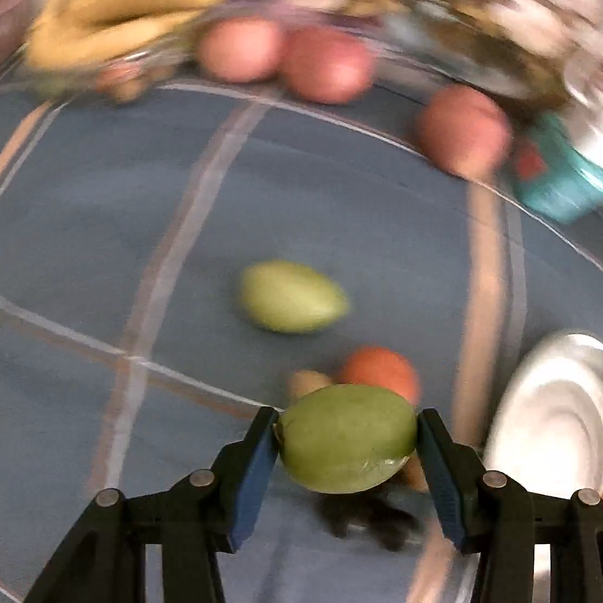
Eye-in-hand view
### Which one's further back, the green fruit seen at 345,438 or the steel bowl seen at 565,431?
The steel bowl

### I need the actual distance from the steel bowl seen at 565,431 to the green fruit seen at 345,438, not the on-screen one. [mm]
~238 millimeters

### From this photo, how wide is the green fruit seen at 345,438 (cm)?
~4.6 centimeters

